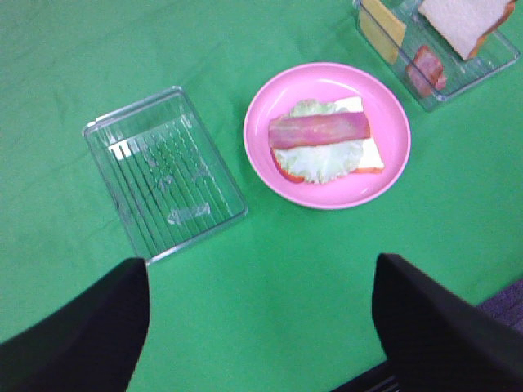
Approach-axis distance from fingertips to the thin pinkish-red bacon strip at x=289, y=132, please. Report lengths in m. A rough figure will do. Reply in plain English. 0.40 m.
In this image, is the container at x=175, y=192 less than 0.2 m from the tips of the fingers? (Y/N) N.
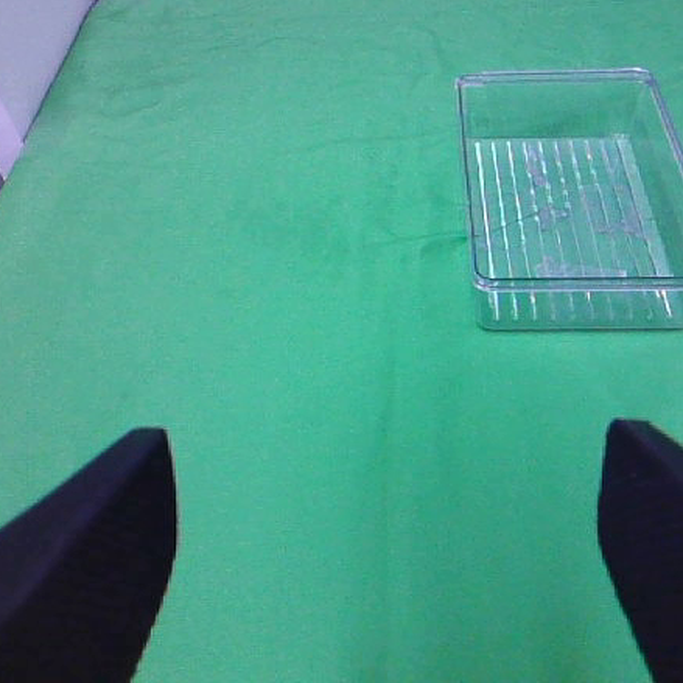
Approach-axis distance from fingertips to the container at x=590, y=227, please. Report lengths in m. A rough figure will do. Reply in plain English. 0.37 m.
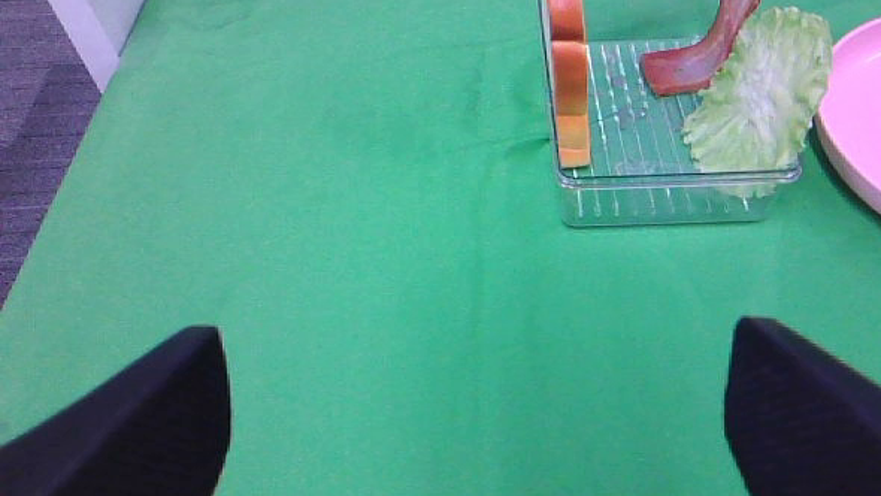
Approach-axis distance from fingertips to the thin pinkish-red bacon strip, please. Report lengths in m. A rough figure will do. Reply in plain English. 0.41 m.
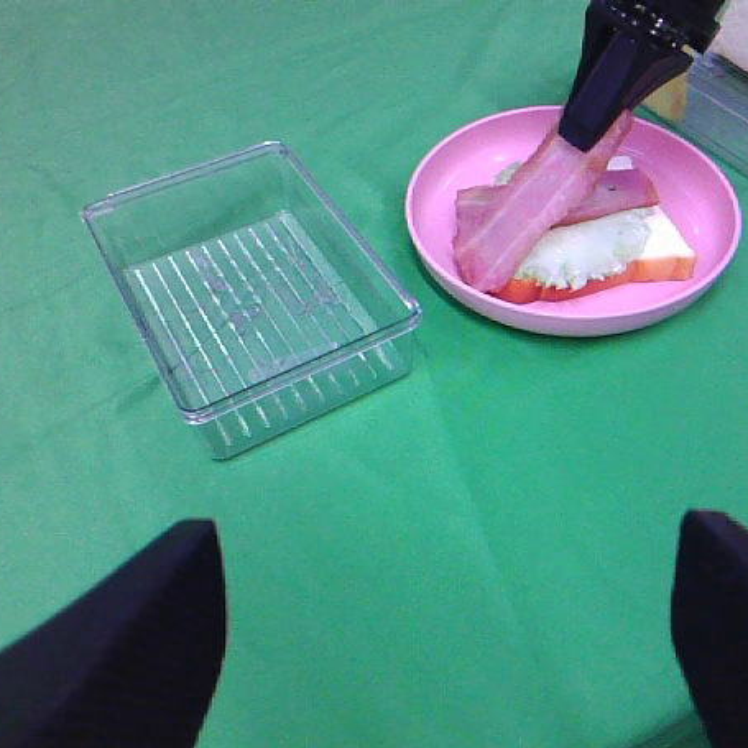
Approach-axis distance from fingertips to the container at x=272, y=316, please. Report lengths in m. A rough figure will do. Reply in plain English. 0.37 m.
